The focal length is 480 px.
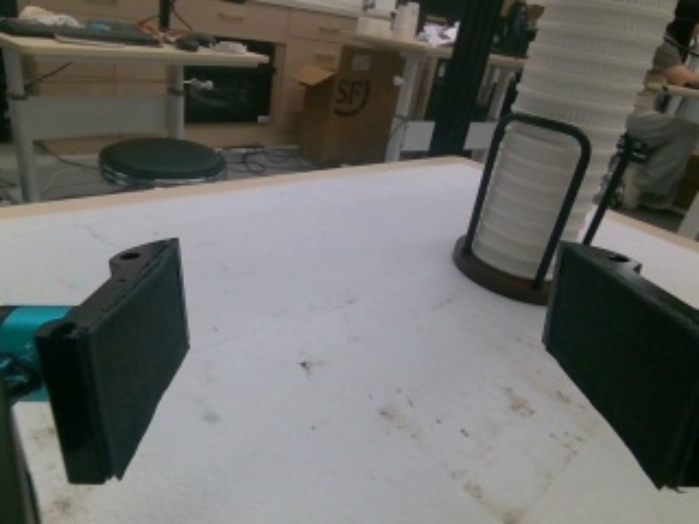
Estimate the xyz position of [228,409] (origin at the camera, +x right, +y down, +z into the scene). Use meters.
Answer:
(-0.057, 0.070, 0.221)

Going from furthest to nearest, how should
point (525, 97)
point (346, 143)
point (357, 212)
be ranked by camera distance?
1. point (346, 143)
2. point (357, 212)
3. point (525, 97)

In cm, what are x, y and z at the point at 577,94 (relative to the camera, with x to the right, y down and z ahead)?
(14.9, -11.0, 31.8)

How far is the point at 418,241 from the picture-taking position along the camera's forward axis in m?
0.433

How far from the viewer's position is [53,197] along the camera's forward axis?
1.852m

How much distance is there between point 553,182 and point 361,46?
2481mm

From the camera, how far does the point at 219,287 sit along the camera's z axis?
311mm

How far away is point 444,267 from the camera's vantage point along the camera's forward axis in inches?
15.48

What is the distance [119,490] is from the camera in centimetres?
17.6

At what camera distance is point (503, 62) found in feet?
8.767

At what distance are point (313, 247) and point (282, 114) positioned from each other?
2.795 meters

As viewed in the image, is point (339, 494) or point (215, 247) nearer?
point (339, 494)

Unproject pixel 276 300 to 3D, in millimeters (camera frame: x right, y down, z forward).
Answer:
(-48, 25, 310)

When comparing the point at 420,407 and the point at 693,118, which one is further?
the point at 693,118

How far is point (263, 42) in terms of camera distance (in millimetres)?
2732

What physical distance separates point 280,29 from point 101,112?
1422 millimetres

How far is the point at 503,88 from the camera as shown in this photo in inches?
113.89

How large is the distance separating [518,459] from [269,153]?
2.800 metres

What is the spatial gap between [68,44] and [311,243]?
3.942ft

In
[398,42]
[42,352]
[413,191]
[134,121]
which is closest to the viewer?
[42,352]

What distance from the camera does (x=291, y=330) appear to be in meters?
0.283

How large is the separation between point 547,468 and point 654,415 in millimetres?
174

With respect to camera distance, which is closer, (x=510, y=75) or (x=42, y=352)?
(x=42, y=352)
